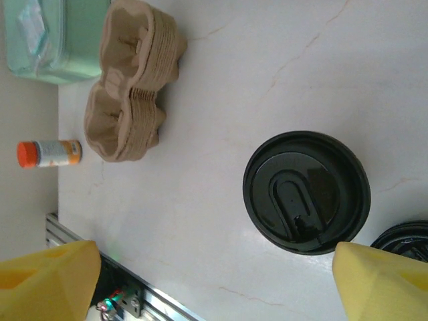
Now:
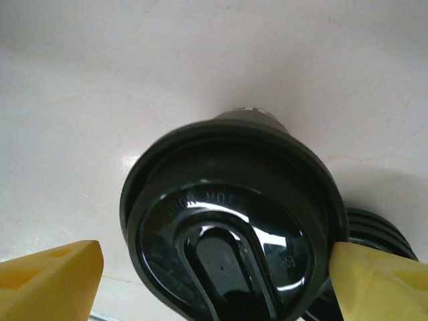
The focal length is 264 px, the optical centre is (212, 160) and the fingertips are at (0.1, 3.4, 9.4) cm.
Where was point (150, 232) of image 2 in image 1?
[255, 186]
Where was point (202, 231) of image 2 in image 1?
[281, 181]
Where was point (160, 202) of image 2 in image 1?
[261, 168]
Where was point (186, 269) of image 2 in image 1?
[273, 205]
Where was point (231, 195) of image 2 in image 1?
[292, 159]
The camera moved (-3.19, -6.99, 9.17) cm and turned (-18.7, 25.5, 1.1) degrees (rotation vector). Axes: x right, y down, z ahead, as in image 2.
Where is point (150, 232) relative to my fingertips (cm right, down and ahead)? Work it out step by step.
Match in image 1: (255, 186)
Lens distortion: small
Without the rotation = (255, 186) rotated by (18.7, -25.5, -1.1) degrees = (133, 97)
Shift in y = 97 − 232 = -135 px
Pixels from centre = 97 − 160 = -63 px
Depth = (focal length × move down − pixels from centre × move ahead) ÷ shift = (264 × (-6.99) − (-63) × 9.17) ÷ (-135) = (-1845.36 − (-577.71)) ÷ (-135) = -1267.65 ÷ (-135) = 9.4 cm
Right of the camera = (x − centre x) × depth ÷ focal length = (150 − 212) × 9.4 ÷ 264 = -2.2 cm
Down from the camera = (y − centre y) × depth ÷ focal length = (232 − 160) × 9.4 ÷ 264 = 2.6 cm
Offset = (right, down, depth) − fingertips = (-2.2, 2.6, 9.4) − (0.1, 3.4, 9.4) = (-2.3, -0.8, 0.0) cm
If I closed now, would that point be between the fingertips? maybe
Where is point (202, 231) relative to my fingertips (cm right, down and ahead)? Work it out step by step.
Match in image 1: (281, 181)
Lens distortion: small
Without the rotation = (281, 181) rotated by (18.7, -25.5, -1.1) degrees = (160, 92)
Shift in y = 92 − 231 = -139 px
Pixels from centre = 92 − 160 = -68 px
Depth = (focal length × move down − pixels from centre × move ahead) ÷ shift = (264 × (-6.99) − (-68) × 9.17) ÷ (-139) = (-1845.36 − (-623.56)) ÷ (-139) = -1221.8 ÷ (-139) = 8.8 cm
Right of the camera = (x − centre x) × depth ÷ focal length = (202 − 212) × 8.8 ÷ 264 = -0.3 cm
Down from the camera = (y − centre y) × depth ÷ focal length = (231 − 160) × 8.8 ÷ 264 = 2.4 cm
Offset = (right, down, depth) − fingertips = (-0.3, 2.4, 8.8) − (0.1, 3.4, 9.4) = (-0.4, -1.0, -0.6) cm
If I closed now, would that point be between the fingertips? maybe
